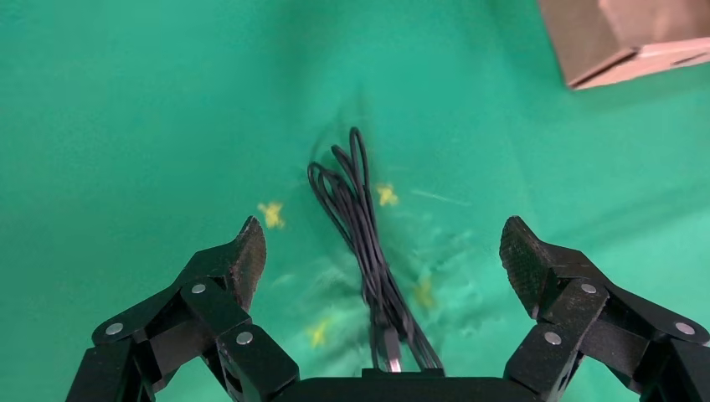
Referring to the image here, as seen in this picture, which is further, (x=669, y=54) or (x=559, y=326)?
(x=669, y=54)

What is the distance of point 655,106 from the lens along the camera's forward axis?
0.267 m

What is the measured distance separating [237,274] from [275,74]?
0.142 metres

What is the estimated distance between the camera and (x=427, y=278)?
8.34 inches

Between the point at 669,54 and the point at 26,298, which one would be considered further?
the point at 669,54

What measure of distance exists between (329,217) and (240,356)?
0.136m

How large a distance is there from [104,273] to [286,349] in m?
0.098

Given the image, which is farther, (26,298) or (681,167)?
(681,167)

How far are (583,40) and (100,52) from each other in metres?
0.289

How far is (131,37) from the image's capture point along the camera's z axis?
196mm

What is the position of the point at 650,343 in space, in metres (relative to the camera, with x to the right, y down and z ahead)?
(0.071, 0.034, 0.088)

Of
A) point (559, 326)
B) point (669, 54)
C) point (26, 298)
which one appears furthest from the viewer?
point (669, 54)

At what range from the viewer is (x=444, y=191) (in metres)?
0.226

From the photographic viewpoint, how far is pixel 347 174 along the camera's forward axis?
0.215m

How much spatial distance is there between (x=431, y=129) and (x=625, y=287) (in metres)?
0.162

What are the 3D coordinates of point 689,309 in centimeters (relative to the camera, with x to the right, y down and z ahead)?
(22.4, 7.0, 24.4)

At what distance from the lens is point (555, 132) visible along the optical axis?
0.818ft

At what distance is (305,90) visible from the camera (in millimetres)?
217

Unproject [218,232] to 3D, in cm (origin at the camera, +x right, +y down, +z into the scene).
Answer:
(-7.4, 1.5, 19.4)

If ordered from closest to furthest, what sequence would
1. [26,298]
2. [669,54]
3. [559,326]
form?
[559,326]
[26,298]
[669,54]

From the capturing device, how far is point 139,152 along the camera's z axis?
0.190 m

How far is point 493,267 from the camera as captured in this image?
0.724 ft

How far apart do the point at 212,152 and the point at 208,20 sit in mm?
78
